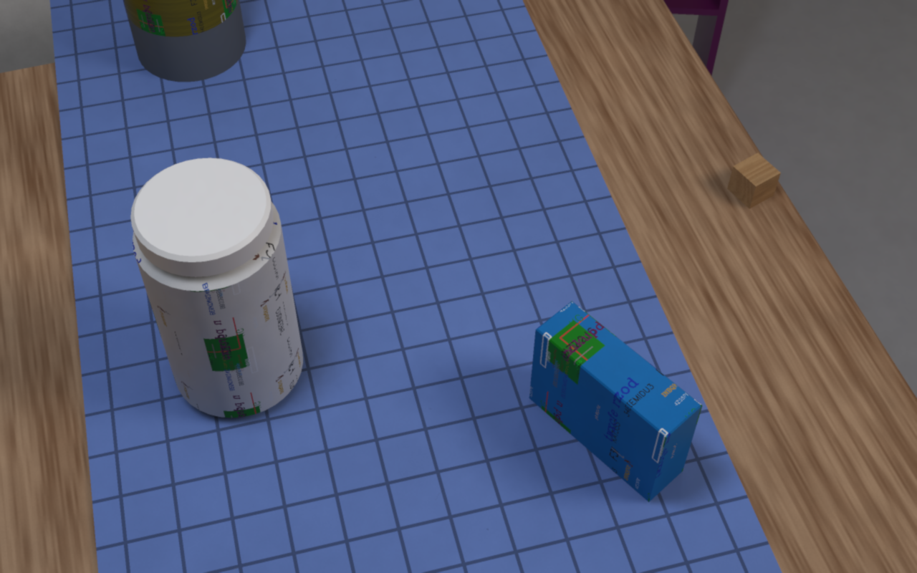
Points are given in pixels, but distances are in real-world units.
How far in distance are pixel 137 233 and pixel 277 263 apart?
6.9 centimetres

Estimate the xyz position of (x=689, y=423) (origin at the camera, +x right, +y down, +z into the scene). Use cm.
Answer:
(11.4, 6.8, 60.2)

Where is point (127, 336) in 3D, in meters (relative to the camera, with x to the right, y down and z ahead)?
(-0.191, 0.029, 0.704)

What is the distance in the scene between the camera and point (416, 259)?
2.428 ft

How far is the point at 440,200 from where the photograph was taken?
0.770 m

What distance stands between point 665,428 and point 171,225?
25.5cm

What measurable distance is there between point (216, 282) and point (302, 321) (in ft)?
0.458

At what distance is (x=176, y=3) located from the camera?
2.568 feet

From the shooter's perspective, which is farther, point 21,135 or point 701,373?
point 21,135

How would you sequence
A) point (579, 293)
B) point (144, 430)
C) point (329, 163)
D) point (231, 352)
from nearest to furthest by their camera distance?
1. point (231, 352)
2. point (144, 430)
3. point (579, 293)
4. point (329, 163)

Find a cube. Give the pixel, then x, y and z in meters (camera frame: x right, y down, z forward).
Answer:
[754, 180], at (0.183, -0.066, 0.757)

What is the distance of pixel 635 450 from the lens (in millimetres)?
618

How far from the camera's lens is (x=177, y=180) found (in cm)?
59.1

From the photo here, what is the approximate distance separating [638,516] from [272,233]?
238mm

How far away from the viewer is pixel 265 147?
0.798 m

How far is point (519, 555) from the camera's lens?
0.621 m

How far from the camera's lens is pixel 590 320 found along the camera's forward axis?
24.79 inches

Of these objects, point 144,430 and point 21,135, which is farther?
point 21,135
